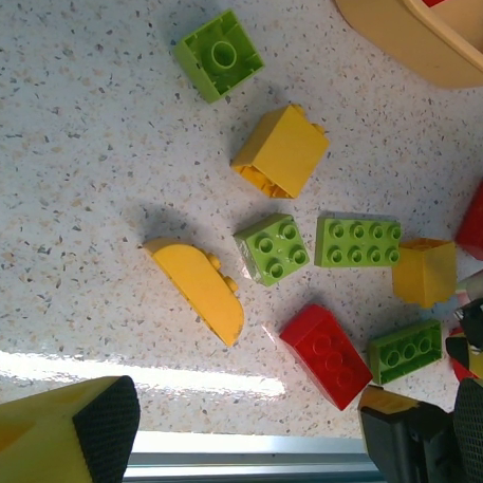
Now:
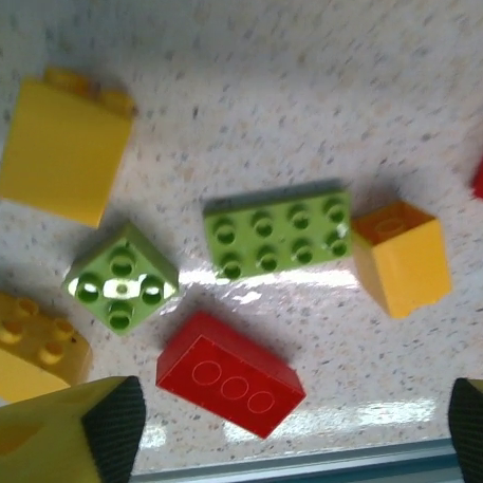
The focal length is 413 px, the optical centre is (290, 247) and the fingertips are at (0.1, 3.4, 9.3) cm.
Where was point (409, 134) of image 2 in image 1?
[428, 198]
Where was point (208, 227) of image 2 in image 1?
[326, 226]
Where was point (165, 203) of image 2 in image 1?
[299, 206]
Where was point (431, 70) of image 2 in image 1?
[442, 164]
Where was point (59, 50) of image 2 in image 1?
[272, 101]
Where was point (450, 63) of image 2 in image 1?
[451, 163]
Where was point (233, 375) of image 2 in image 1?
[335, 351]
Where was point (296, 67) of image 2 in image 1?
[382, 144]
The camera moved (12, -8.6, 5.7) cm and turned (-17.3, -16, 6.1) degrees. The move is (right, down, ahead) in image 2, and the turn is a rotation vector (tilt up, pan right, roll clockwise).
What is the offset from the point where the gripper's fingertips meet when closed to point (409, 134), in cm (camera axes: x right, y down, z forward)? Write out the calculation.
In image 1: (428, 198)
Lens distortion: small
Without the rotation = (428, 198) rotated by (17.3, 16, -6.1) degrees = (582, 16)
Disparity in x = 582 - 409 = 173 px
Pixels from centre = 582 - 290 = 292 px
Depth = (focal length * move right - pixels from centre * move ahead) / disparity = (413 * 12 - 292 * 5.7) / 173 = (4956 - 1664.4) / 173 = 3291.6 / 173 = 19.0 cm
Right of the camera = (x - centre x) * depth / focal length = (409 - 290) * 19.0 / 413 = 5.5 cm
Down from the camera = (y - centre y) * depth / focal length = (134 - 247) * 19.0 / 413 = -5.2 cm
From the fingertips = (right, down, depth) - fingertips = (5.5, -5.2, 19.0) - (0.1, 3.4, 9.3) = (5.4, -8.6, 9.7) cm
Between the fingers? no
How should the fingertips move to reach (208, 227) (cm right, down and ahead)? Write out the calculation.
In image 1: (326, 226)
Lens distortion: small
Without the rotation = (326, 226) rotated by (17.3, 16, -6.1) degrees = (446, 77)
Disparity in x = 446 - 208 = 238 px
Pixels from centre = 446 - 290 = 156 px
Depth = (focal length * move right - pixels from centre * move ahead) / disparity = (413 * 12 - 156 * 5.7) / 238 = (4956 - 889.2) / 238 = 4066.8 / 238 = 17.1 cm
Right of the camera = (x - centre x) * depth / focal length = (208 - 290) * 17.1 / 413 = -3.4 cm
Down from the camera = (y - centre y) * depth / focal length = (227 - 247) * 17.1 / 413 = -0.8 cm
From the fingertips = (right, down, depth) - fingertips = (-3.4, -0.8, 17.1) - (0.1, 3.4, 9.3) = (-3.5, -4.2, 7.8) cm
Between the fingers? no
